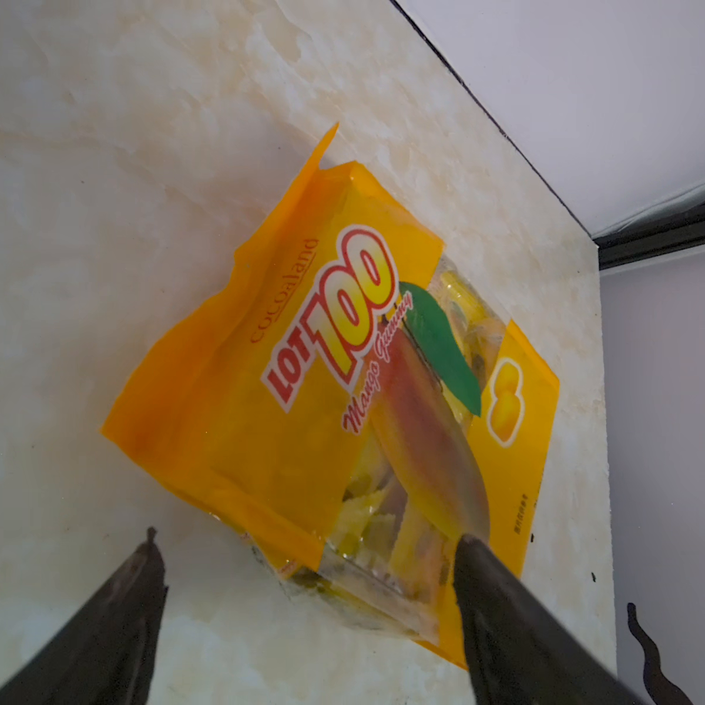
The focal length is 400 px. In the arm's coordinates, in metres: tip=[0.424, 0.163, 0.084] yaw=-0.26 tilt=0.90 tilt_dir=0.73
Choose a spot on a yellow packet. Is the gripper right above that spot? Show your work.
Yellow packet: pixel (341, 407)
Going straight down, the gripper lands at: (272, 547)
Gap right in the picture ≈ 0.025 m
Gap up in the picture ≈ 0.036 m
Picture right, in the arm's axes = (cos(yaw), sin(yaw)) = (cos(-0.26), sin(-0.26)) = (0.966, -0.257)
Picture up, in the arm's axes = (-sin(yaw), cos(yaw)) = (0.257, 0.966)
Move = gap right × picture right + gap up × picture up = 0.025 × (0.966, -0.257) + 0.036 × (0.257, 0.966) = (0.033, 0.028) m
Target = tip + move = (0.424, 0.163) + (0.033, 0.028) = (0.457, 0.191) m
Length of the move = √(0.033² + 0.028²) = 0.043 m
Lined up (within 0.02 m)? 0.043 ≥ 0.02, so no
